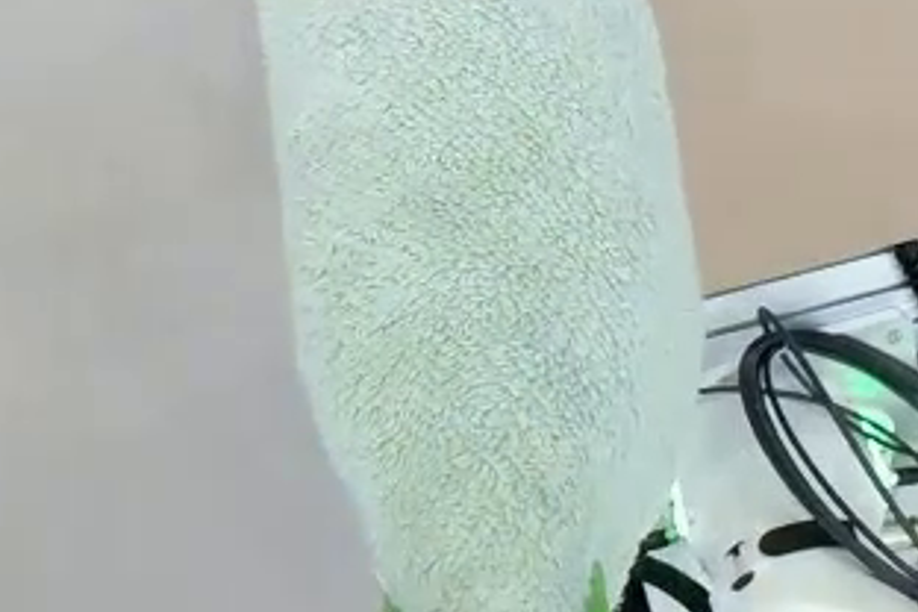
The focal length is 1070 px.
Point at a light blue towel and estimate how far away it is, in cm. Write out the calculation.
Location: (466, 86)
Edge pixels: (299, 338), (694, 275)
Span in the image = √((694 - 299)² + (338 - 275)²) = 400 px
Physical span ≈ 6.4 cm
Depth = focal length · physical span / span in the image = 1070 · 6.4 / 400 = 17.1 cm
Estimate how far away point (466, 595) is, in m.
0.137
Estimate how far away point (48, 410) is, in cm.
171.8
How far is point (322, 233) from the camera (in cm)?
15.8
